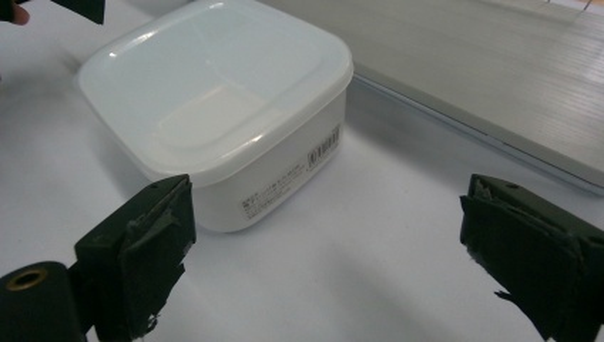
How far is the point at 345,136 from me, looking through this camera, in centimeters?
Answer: 20.3
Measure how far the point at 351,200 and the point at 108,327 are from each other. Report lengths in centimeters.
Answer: 13.2
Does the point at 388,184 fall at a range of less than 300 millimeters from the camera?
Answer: yep
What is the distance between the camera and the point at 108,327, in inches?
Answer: 2.4
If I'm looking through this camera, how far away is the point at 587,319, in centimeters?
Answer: 6.1
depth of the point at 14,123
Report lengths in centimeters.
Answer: 23.9
